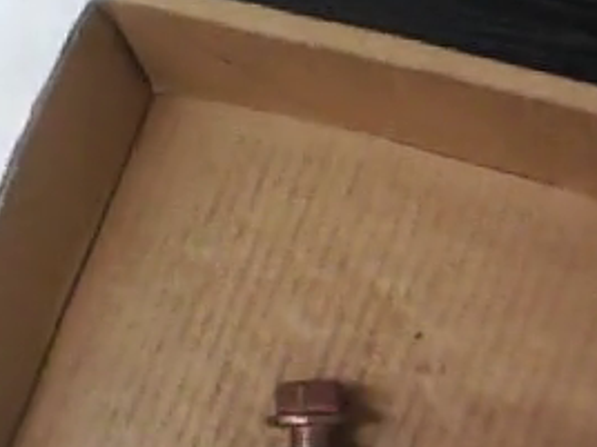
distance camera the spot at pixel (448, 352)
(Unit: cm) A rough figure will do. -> About 24 cm
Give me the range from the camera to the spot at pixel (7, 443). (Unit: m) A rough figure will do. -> About 0.26 m
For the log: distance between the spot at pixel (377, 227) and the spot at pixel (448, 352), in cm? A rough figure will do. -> About 3 cm
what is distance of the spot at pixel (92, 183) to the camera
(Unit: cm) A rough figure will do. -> About 26 cm
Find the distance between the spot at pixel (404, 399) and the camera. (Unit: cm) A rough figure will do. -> About 24 cm
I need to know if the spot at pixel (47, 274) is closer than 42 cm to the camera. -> Yes
